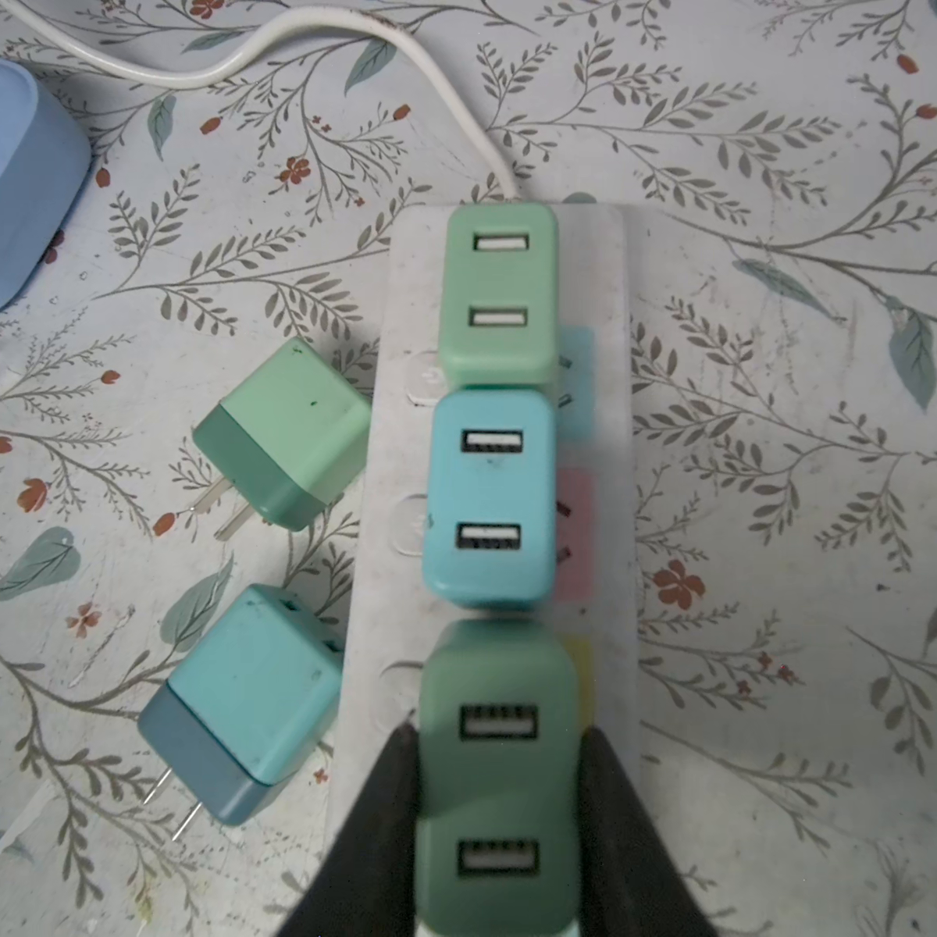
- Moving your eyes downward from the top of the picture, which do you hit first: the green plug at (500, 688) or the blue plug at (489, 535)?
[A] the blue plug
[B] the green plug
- [A]
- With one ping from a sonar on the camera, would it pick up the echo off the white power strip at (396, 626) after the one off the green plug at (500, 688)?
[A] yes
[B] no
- [A]
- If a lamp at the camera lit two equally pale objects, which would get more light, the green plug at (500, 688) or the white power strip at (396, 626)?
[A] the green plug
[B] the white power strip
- [A]
